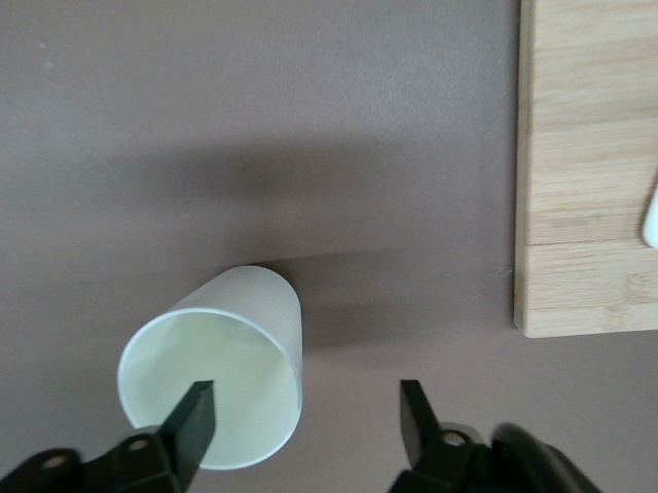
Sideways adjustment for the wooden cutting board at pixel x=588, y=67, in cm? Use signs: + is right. 12.9
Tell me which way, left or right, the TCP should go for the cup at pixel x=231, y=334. left
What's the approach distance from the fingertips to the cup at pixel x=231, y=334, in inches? 2.8
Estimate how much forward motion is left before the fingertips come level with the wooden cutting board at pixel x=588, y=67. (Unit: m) 0.032
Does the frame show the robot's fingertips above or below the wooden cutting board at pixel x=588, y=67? below
